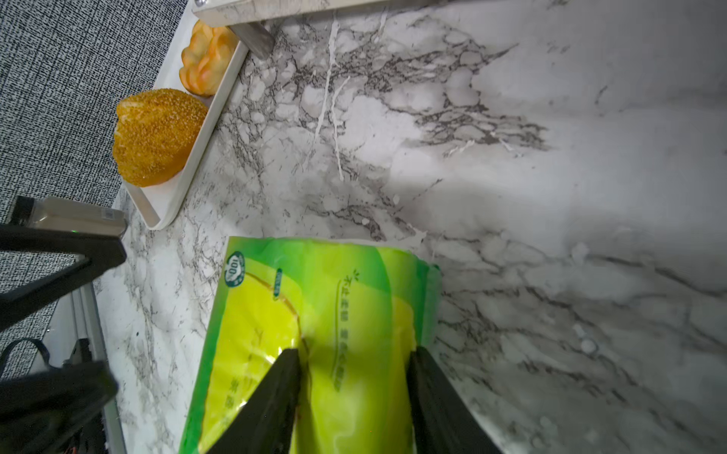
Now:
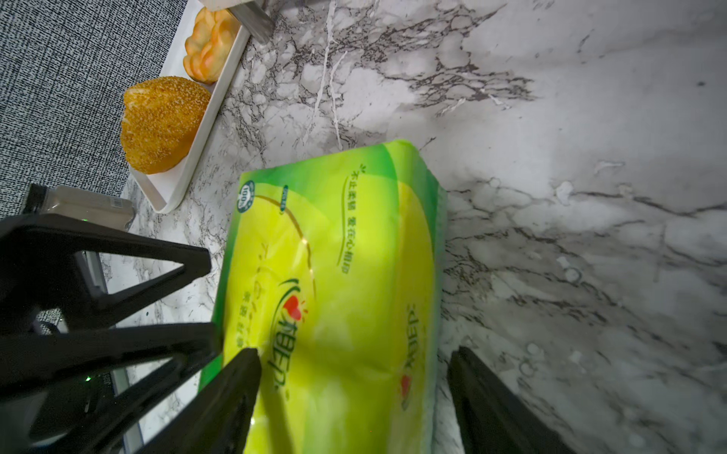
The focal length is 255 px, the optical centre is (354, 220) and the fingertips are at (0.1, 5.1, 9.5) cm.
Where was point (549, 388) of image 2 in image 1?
out of view
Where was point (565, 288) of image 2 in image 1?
[581, 359]
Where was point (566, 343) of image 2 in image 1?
[581, 420]
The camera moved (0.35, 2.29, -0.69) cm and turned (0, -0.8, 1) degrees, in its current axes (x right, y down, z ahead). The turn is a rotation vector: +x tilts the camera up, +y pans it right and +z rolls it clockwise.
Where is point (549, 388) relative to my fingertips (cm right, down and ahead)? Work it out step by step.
In image 1: out of view, so can't triangulate
Estimated depth: about 10.1 cm
Right of the camera: about 7.8 cm
Down from the camera: about 6.2 cm
Offset = (right, down, depth) - fingertips = (7.8, 6.2, 10.1) - (0.1, 5.1, 9.5) = (7.7, 1.1, 0.6) cm
If I closed now, would that point be between the fingertips? no
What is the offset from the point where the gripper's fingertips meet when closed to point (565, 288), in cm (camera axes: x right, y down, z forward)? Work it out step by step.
In image 1: (581, 359)
Lens distortion: small
Corrected for the turn = (581, 359) rotated by (0, 0.8, -1) degrees = (590, 357)
Shift in y = 357 - 288 = 69 px
Pixels from centre = 357 - 220 = 137 px
Depth = (focal length * move down - pixels from centre * move ahead) / shift = (255 * 2.29 - 137 * (-0.69)) / 69 = (583.95 - (-94.53)) / 69 = 678.48 / 69 = 9.8 cm
Right of the camera: about 8.2 cm
Down from the camera: about 2.4 cm
Offset = (right, down, depth) - fingertips = (8.2, 2.4, 9.8) - (0.1, 5.1, 9.5) = (8.1, -2.7, 0.3) cm
If I closed now, would that point be between the fingertips? no
